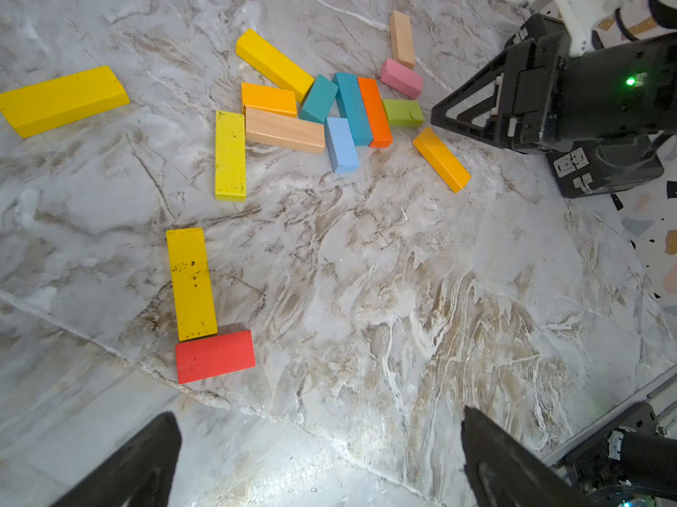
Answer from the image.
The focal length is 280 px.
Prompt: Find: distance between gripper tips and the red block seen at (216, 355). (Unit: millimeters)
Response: About 162 millimetres straight-line.

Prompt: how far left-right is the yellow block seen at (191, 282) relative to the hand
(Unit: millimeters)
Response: That's 108 millimetres to the left.

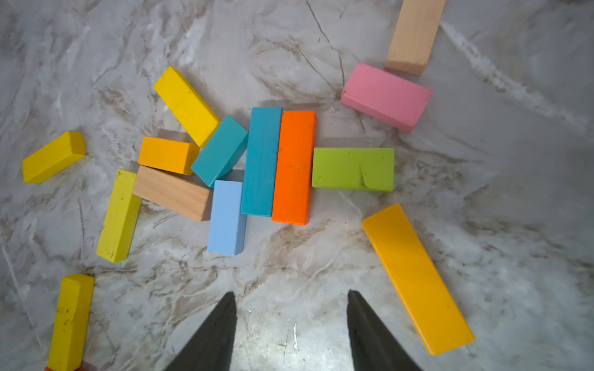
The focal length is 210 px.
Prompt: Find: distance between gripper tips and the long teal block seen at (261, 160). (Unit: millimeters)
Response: About 113 millimetres straight-line.

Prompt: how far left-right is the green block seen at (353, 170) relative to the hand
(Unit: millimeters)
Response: That's 45 millimetres to the right.

